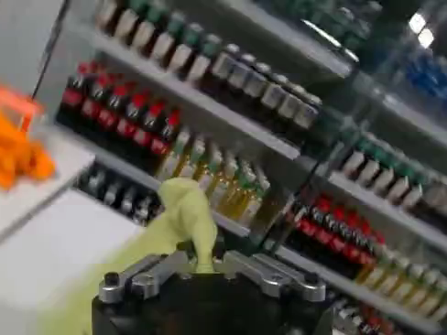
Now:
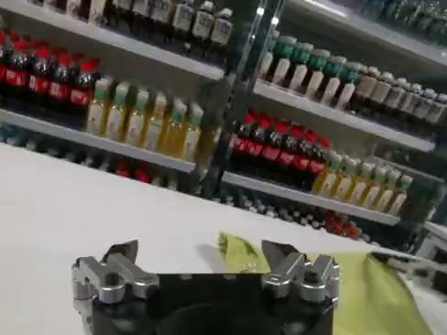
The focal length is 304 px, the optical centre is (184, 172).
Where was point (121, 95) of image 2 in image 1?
[198, 154]
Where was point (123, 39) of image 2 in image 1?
[214, 106]
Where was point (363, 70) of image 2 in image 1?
[435, 179]
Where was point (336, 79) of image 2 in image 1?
[405, 181]
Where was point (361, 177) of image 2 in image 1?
[408, 278]
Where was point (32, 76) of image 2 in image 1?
[122, 120]
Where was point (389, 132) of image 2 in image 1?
out of view
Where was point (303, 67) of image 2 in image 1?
[375, 163]
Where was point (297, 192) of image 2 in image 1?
[341, 279]
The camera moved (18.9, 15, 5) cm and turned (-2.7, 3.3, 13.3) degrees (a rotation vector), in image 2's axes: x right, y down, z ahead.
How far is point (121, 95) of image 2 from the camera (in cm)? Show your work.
Same point in image 1: (198, 154)
Lens distortion: small
With the camera's turn undone = (198, 154) rotated by (2.7, -3.3, -13.3) degrees = (174, 139)
Shift in x = 174 - 121 = 53 px
Pixels from centre = 174 - 184 = -10 px
Depth = (focal length · move right - pixels from centre · move ahead) / shift = (304 · 18.9 - (-10) · 5) / 53 = (5745.6 - (-50)) / 53 = 5795.6 / 53 = 109.4 cm
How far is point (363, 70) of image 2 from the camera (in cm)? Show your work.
Same point in image 1: (435, 179)
Lens distortion: small
With the camera's turn undone = (435, 179) rotated by (2.7, -3.3, -13.3) degrees = (402, 111)
Shift in y = 111 - 70 = 41 px
Pixels from centre = 111 - 172 = -61 px
Depth = (focal length · move down - pixels from centre · move ahead) / shift = (304 · 15 - (-61) · 5) / 41 = (4560 - (-305)) / 41 = 4865 / 41 = 118.7 cm
